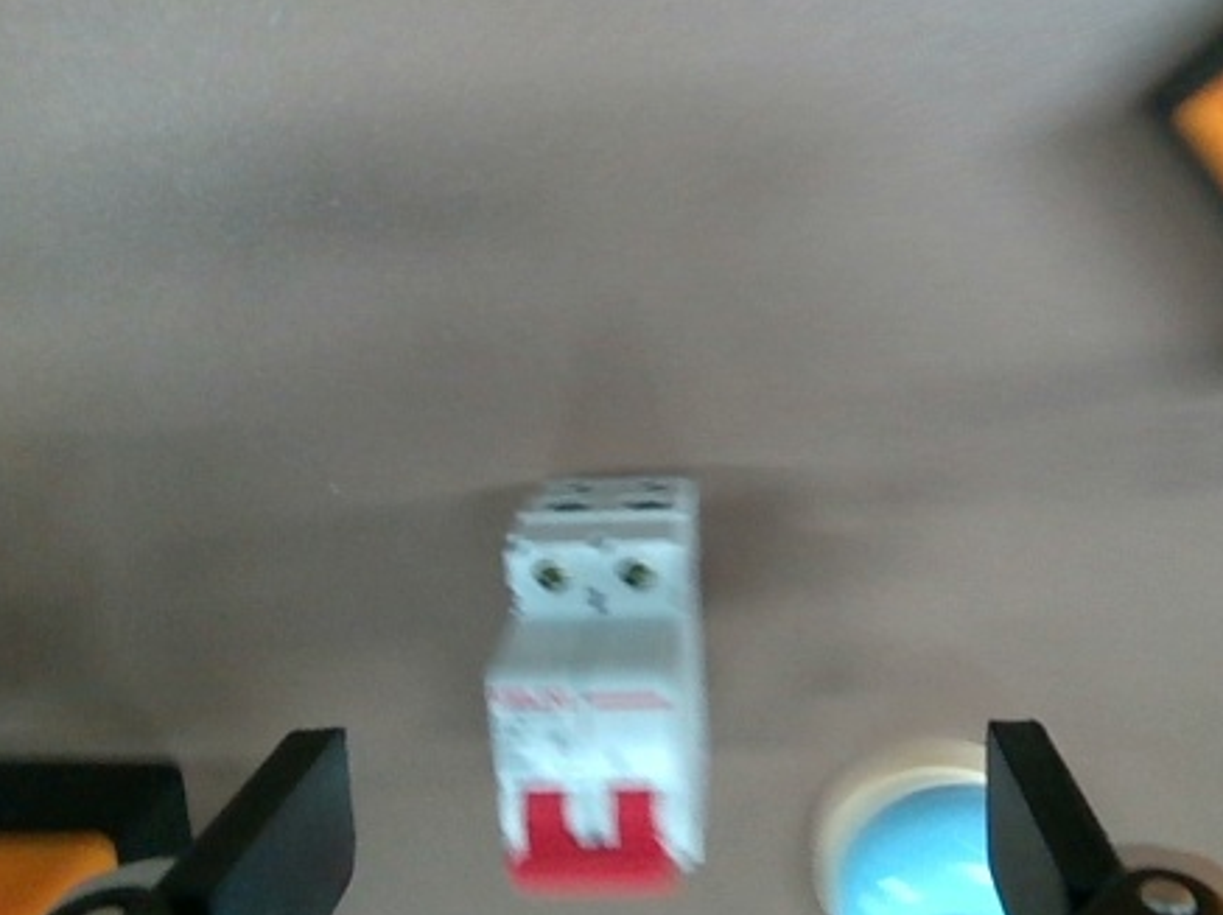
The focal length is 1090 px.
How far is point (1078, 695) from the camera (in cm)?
28.6
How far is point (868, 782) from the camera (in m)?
0.290
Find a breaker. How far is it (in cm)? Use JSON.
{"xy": [597, 678], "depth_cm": 21.5}
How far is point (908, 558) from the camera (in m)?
0.276
